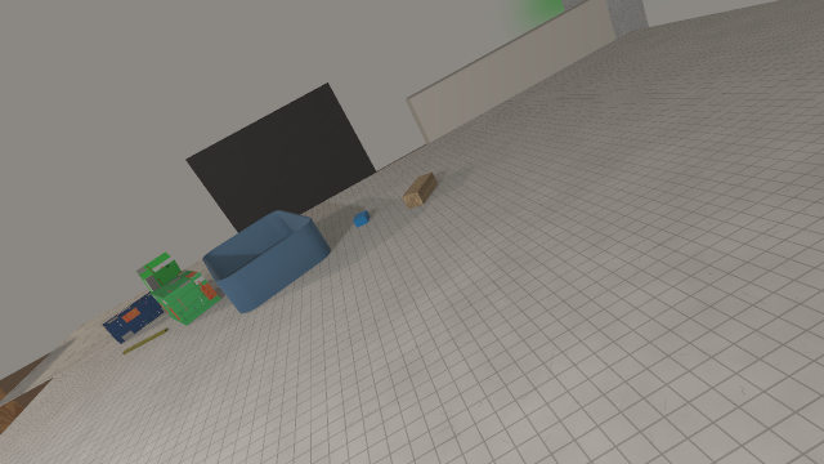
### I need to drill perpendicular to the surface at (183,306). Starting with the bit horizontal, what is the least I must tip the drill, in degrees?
0

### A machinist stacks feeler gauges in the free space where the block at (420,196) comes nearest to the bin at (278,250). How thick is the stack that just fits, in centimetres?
15.3

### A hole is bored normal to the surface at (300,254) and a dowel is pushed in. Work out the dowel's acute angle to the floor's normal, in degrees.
90

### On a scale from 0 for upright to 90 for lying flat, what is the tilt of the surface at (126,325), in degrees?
1

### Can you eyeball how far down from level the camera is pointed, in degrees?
21

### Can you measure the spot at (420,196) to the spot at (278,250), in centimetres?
24.8

